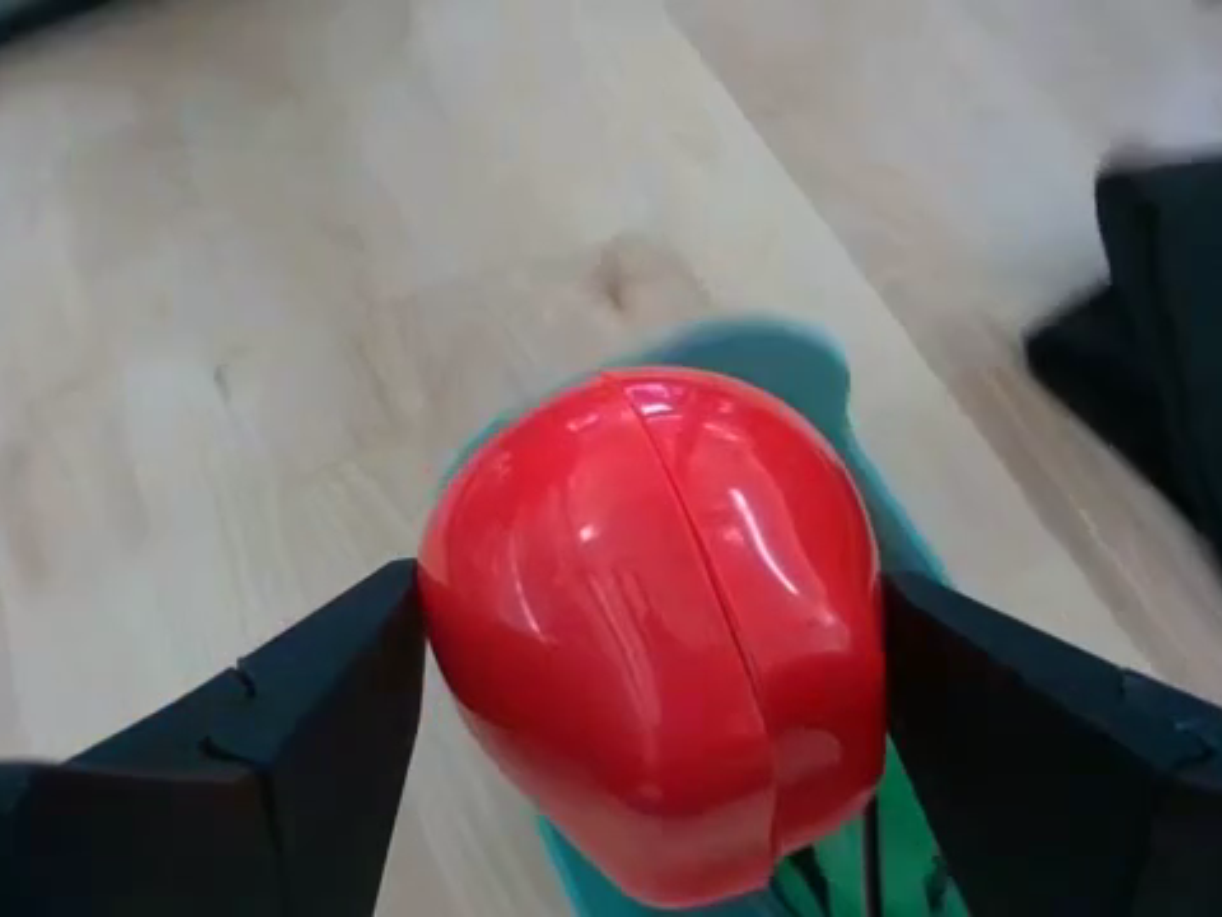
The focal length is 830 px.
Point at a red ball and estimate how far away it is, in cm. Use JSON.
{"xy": [655, 625], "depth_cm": 8.4}
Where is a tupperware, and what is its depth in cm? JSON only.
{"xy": [787, 357], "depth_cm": 25.2}
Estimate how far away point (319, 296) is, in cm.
28.4
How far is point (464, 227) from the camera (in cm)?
28.9
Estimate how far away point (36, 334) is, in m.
0.289
